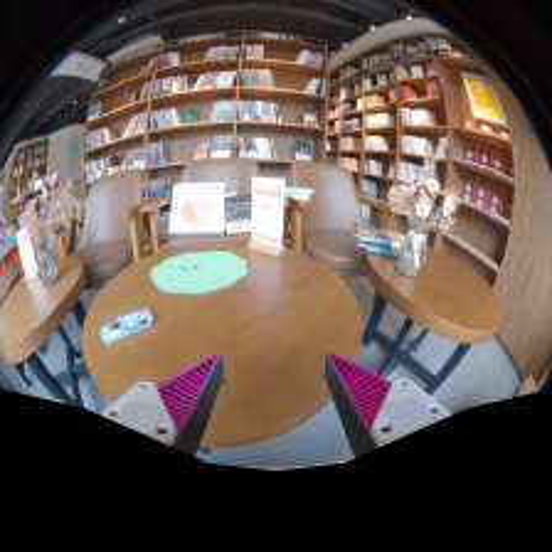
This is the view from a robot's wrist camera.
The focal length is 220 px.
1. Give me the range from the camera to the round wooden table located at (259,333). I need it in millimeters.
336 millimetres
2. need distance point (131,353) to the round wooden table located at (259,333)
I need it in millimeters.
214 millimetres
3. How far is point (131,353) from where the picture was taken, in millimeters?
262 millimetres
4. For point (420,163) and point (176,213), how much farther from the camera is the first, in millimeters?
892 millimetres
